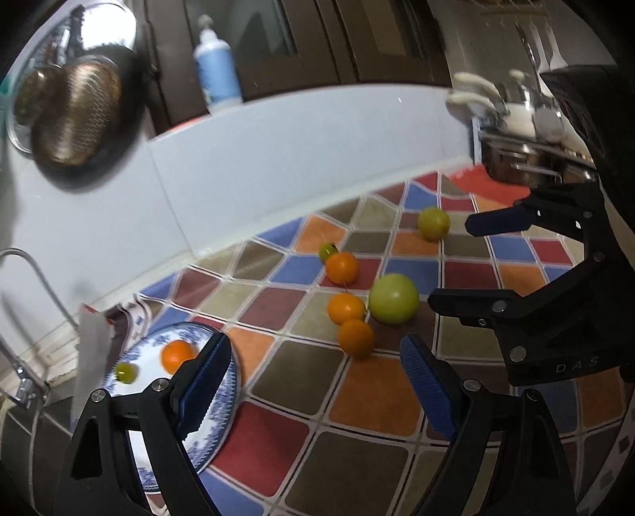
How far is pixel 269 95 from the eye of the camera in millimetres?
344

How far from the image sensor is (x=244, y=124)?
0.985ft

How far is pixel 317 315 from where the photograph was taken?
0.25 meters

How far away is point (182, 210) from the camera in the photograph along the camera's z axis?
1.044 feet

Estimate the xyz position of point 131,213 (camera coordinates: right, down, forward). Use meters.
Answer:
(-0.273, -0.084, 0.281)

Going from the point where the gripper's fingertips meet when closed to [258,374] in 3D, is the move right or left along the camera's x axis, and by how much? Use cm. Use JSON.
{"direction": "left", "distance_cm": 5.1}

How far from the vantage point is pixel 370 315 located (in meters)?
0.23

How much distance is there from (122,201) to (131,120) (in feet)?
0.40

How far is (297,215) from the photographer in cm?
38.5

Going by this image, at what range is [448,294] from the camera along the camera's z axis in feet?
0.36

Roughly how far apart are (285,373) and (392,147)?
0.43 m

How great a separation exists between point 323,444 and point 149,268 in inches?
13.92

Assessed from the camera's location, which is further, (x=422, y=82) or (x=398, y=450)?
(x=422, y=82)

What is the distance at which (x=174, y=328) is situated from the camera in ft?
0.88

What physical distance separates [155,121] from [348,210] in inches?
14.45

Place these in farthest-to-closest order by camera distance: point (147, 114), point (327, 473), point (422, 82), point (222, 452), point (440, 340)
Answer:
point (422, 82)
point (147, 114)
point (440, 340)
point (222, 452)
point (327, 473)

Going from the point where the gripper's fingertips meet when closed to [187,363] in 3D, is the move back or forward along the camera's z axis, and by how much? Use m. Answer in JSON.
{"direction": "back", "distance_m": 0.049}

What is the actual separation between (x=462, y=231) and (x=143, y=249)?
0.49 m

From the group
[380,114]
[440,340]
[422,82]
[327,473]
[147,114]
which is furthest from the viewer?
[422,82]

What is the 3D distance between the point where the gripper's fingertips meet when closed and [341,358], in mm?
87

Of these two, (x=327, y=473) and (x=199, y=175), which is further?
(x=199, y=175)

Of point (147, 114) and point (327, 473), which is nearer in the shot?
point (327, 473)

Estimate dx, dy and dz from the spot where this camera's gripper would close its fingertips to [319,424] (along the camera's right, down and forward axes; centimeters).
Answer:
(0.4, 8.0, 2.5)

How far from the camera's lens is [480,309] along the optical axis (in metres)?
0.09

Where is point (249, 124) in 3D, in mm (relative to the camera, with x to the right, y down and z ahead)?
(-95, -213, 303)

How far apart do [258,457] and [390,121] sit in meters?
0.53

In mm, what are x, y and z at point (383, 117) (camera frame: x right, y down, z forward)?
(129, -285, 381)
